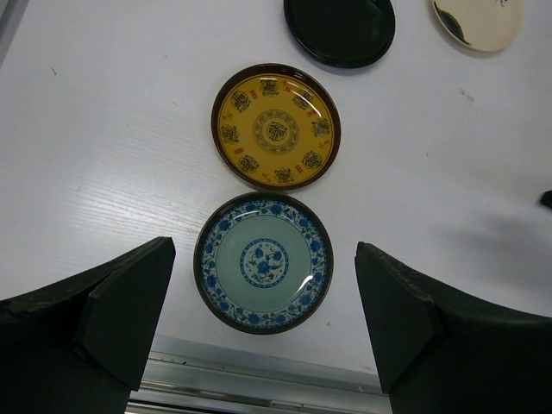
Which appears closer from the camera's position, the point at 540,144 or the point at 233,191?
the point at 233,191

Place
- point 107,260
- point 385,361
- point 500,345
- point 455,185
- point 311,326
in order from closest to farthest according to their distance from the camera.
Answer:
point 500,345, point 385,361, point 107,260, point 311,326, point 455,185

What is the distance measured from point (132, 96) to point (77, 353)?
0.347 m

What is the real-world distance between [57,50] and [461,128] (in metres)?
0.500

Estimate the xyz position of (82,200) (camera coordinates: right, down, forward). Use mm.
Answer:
(-198, -10, 344)

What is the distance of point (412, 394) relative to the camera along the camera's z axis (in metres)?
0.087

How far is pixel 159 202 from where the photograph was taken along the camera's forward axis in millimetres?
360

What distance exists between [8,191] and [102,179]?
0.285ft

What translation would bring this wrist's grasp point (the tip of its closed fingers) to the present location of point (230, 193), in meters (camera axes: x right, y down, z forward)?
(-0.044, -0.035, 0.227)

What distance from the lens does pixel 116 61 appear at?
370 mm

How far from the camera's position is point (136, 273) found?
11.3cm

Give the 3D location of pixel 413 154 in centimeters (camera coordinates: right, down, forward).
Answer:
(17.7, -7.1, 43.5)

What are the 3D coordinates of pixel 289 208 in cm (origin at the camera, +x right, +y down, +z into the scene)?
(1.5, -0.2, 38.0)

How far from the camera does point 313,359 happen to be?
14.66 inches

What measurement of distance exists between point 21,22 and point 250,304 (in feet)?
1.260

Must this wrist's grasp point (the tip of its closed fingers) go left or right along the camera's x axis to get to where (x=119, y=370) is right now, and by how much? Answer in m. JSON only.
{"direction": "left", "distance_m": 0.041}

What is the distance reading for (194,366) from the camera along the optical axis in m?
0.347

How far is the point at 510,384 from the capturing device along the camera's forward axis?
56 mm

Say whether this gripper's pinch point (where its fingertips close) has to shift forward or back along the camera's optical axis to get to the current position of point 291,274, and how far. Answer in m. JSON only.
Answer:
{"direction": "forward", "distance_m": 0.226}

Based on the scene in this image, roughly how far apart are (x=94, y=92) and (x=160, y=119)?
7.4 cm

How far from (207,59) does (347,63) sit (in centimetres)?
17.0

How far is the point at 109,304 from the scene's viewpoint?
0.312ft

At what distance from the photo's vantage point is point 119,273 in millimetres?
101

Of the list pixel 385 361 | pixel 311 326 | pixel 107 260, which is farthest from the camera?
pixel 311 326

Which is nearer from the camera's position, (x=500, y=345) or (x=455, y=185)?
(x=500, y=345)

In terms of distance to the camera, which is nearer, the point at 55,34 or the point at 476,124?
the point at 55,34

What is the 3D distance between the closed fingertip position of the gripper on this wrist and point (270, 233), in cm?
22.7
